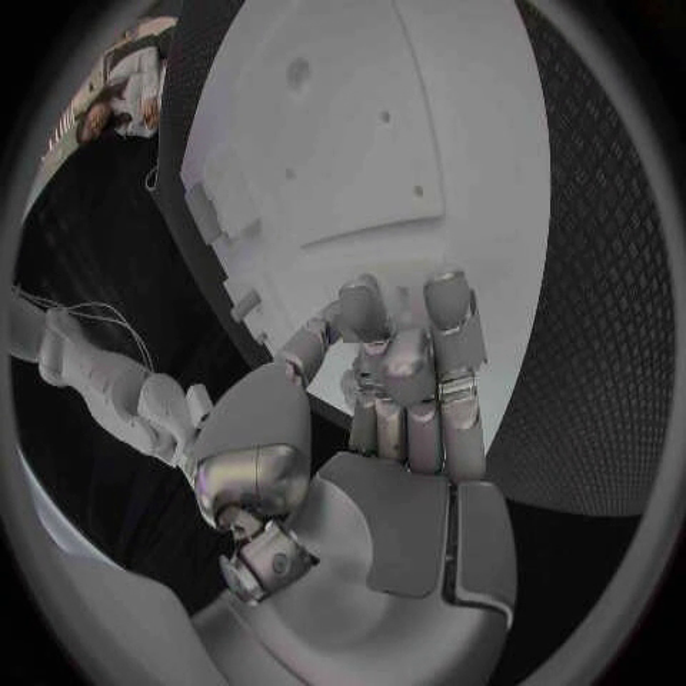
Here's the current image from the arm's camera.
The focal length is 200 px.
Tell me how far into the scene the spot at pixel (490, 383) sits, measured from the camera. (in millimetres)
114 mm.

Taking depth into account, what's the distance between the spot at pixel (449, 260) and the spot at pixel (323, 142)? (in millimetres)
84 mm.

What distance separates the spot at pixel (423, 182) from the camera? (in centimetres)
7 cm.

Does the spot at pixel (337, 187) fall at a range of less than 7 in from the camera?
Yes.

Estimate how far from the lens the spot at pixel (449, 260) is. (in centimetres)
9 cm.

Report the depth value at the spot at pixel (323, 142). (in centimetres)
8 cm.

